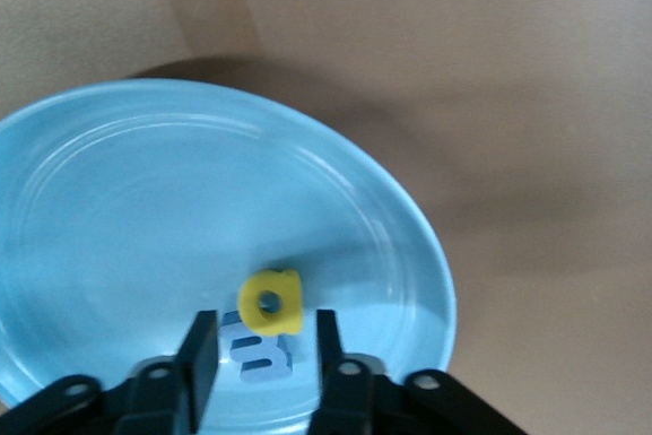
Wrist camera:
What advance is still needed to bring the fingertips level with the blue plate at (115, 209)? [mm] Tell me briefly. Answer: The blue plate: 8 millimeters.
Please say if the blue plate is on the left or right of the tool. Answer in a sentence. Answer: The answer is left.
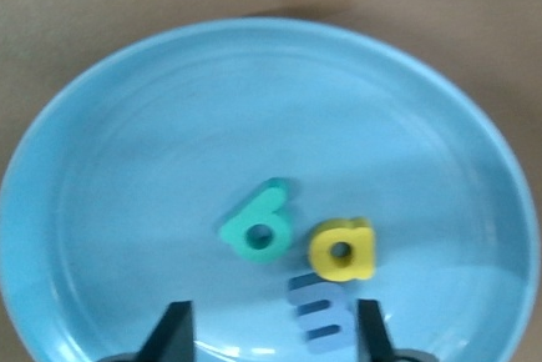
What advance is still needed to bring the fingertips level with the blue plate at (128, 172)? [mm] Tell me briefly. Answer: The blue plate: 22 millimeters.
Please say if the blue plate is on the left or right of the tool. Answer in a sentence. Answer: The answer is left.
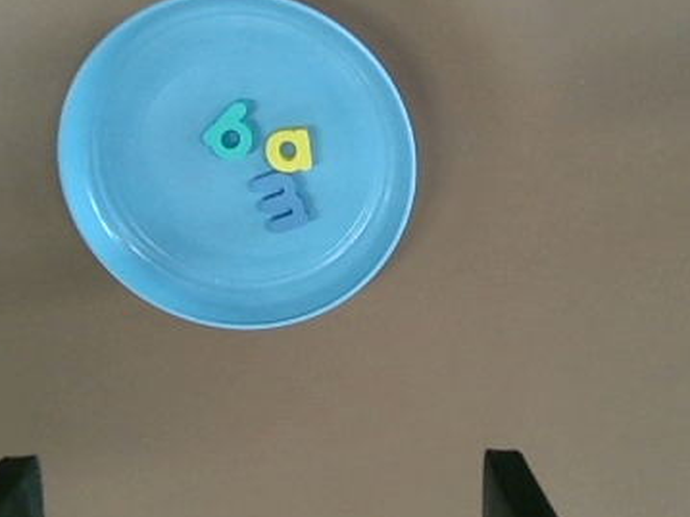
What advance is still needed to bring the fingertips level with the blue plate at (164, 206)? [mm] Tell me briefly. Answer: The blue plate: 278 millimeters.
Please say if the blue plate is on the left or right of the tool. Answer in a sentence. Answer: The answer is left.
